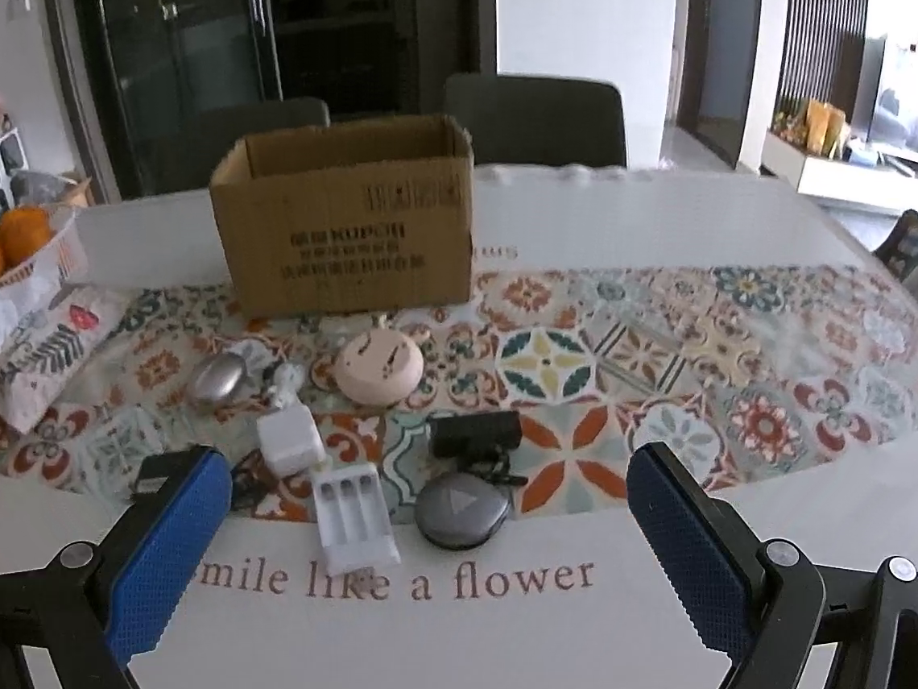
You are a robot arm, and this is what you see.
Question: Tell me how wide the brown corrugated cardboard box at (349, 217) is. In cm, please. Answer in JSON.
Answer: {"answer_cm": 22.6}

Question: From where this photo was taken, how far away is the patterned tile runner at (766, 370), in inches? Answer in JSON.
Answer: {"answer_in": 15.4}

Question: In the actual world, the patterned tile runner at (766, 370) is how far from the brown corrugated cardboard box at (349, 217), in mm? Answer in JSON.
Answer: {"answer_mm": 414}

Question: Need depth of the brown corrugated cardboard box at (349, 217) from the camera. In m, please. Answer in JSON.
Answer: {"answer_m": 0.422}

